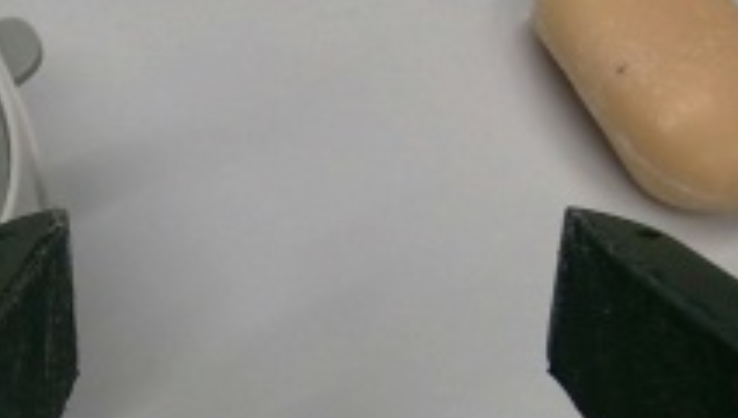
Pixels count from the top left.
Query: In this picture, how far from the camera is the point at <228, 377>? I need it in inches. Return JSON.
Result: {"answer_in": 6}
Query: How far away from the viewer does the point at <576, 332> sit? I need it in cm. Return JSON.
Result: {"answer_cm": 10}
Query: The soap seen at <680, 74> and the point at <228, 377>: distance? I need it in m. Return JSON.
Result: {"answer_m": 0.14}
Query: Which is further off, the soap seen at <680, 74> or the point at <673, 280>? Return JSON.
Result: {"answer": "soap seen at <680, 74>"}
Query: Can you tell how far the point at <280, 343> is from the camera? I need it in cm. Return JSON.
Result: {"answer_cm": 17}
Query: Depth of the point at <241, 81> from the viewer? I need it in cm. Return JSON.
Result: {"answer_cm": 22}
